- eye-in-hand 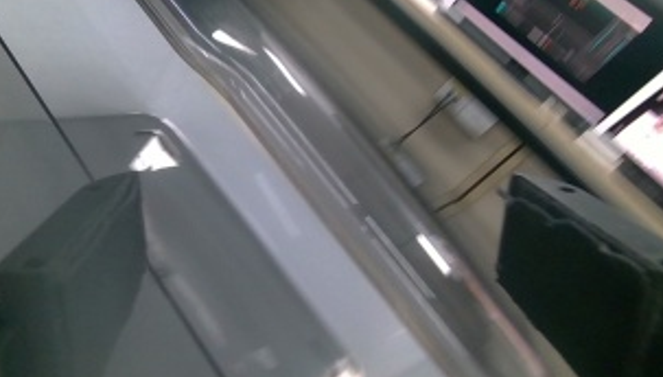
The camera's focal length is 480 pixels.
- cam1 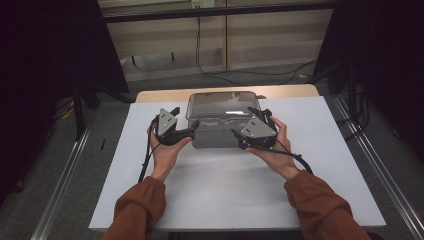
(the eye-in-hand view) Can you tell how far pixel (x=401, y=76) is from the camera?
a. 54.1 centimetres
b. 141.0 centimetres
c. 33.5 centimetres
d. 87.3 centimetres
b
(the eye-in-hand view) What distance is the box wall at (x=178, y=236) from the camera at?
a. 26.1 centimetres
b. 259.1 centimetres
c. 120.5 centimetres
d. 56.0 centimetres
a
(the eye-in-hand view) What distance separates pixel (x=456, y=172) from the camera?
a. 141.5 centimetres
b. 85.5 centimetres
a
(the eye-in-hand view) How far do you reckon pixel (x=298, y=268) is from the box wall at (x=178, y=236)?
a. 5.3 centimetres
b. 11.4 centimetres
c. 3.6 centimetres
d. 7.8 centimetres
d
